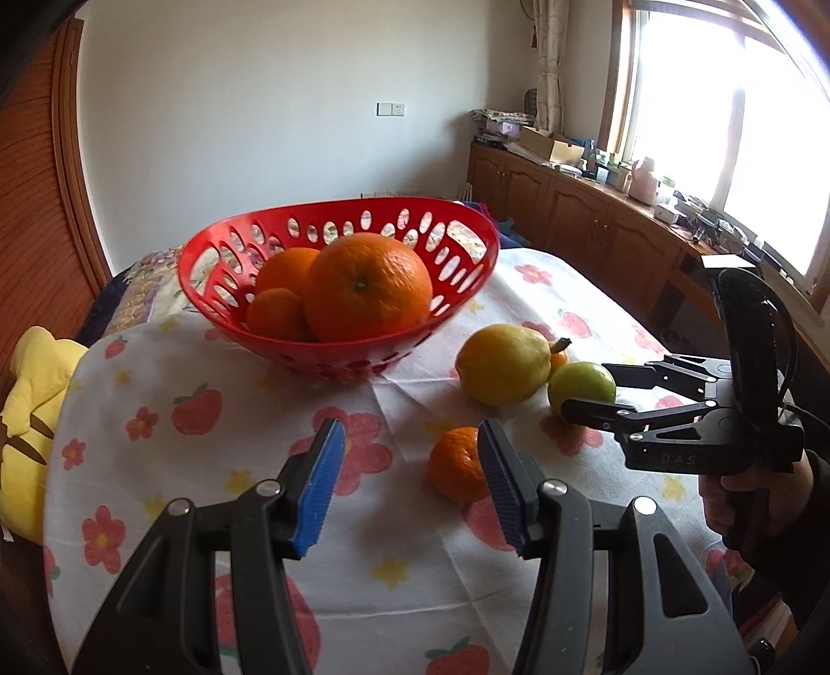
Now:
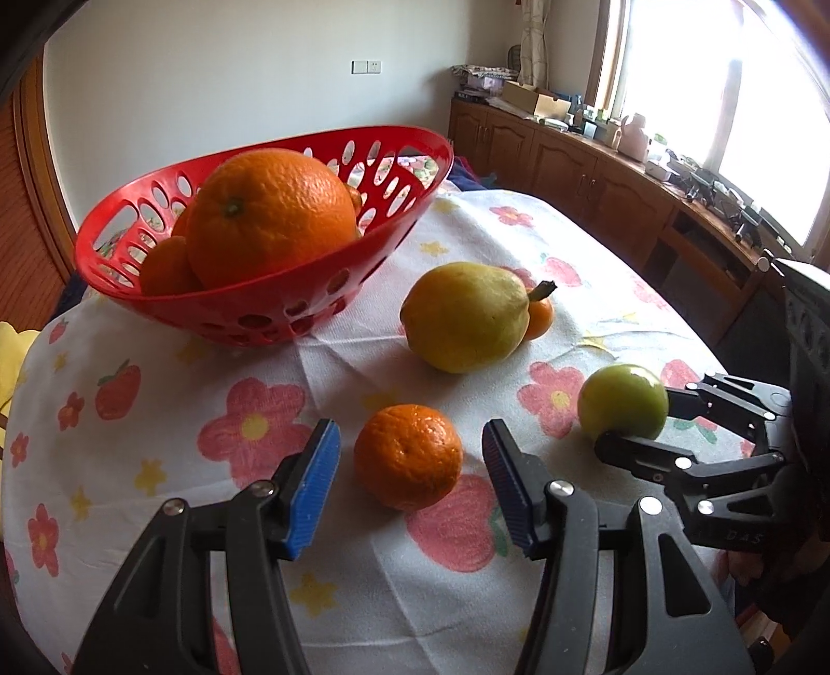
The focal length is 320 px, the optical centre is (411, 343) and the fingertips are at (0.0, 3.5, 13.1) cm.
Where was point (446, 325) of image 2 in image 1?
[493, 372]
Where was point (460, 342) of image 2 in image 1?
[503, 385]
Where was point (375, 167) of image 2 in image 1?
[427, 235]
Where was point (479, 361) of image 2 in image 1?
[514, 398]
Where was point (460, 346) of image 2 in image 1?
[503, 387]
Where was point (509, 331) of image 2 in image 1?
[536, 376]
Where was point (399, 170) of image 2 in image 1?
[449, 241]
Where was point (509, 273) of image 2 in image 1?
[536, 331]
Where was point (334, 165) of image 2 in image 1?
[391, 230]
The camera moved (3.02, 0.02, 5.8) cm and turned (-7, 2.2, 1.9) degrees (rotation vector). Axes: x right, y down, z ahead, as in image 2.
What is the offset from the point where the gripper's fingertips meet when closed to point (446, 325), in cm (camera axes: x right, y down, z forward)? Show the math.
In image 1: (493, 372)
Lens distortion: too large to triangulate
Estimated depth ~ 15.2 cm
Right of the camera = (x - centre x) * depth / focal length = (446 - 411) * 15.2 / 320 = 1.7 cm
Down from the camera = (y - centre y) * depth / focal length = (325 - 343) * 15.2 / 320 = -0.9 cm
Offset = (right, down, depth) - fingertips = (1.7, -0.9, 15.2) - (0.0, 3.5, 13.1) = (1.7, -4.4, 2.1) cm
Is that point where the fingertips would close? no
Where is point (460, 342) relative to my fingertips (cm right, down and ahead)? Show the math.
In image 1: (503, 385)
Lens distortion: too large to triangulate
Estimated depth ~ 15.3 cm
Right of the camera = (x - centre x) * depth / focal length = (460 - 411) * 15.3 / 320 = 2.3 cm
Down from the camera = (y - centre y) * depth / focal length = (342 - 343) * 15.3 / 320 = 0.0 cm
Offset = (right, down, depth) - fingertips = (2.3, 0.0, 15.3) - (0.0, 3.5, 13.1) = (2.3, -3.5, 2.2) cm
Is that point where the fingertips would close? no
